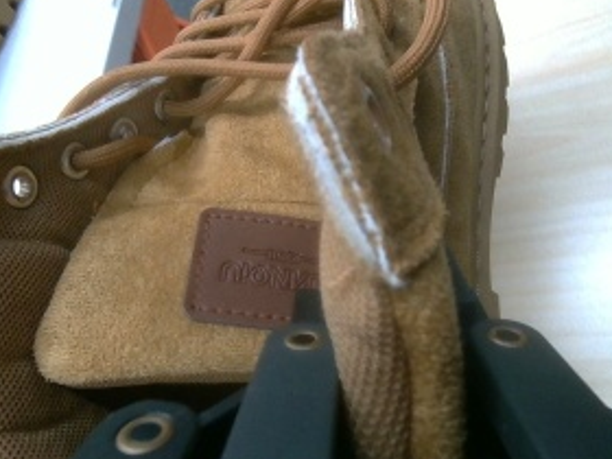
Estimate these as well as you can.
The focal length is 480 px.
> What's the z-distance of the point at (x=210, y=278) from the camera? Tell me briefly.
0.112 meters or so.
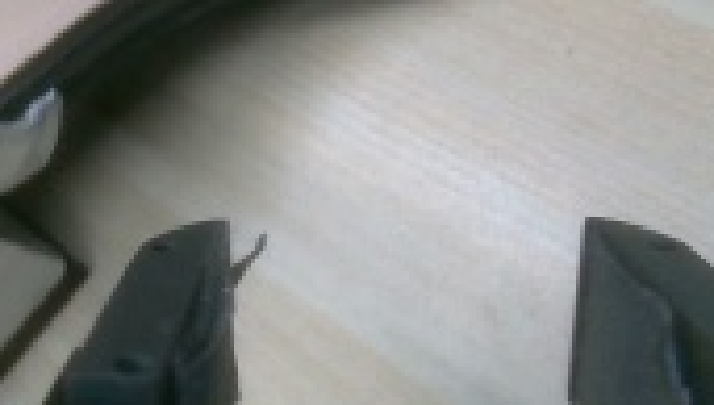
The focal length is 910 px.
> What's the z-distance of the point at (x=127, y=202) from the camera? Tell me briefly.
0.170 meters or so.
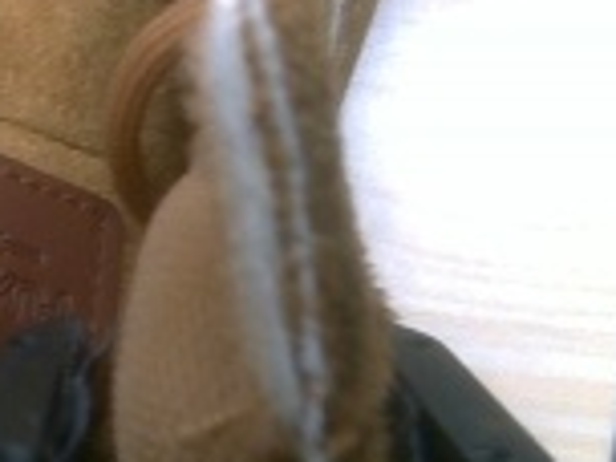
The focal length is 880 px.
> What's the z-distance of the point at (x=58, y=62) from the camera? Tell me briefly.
0.131 meters or so.
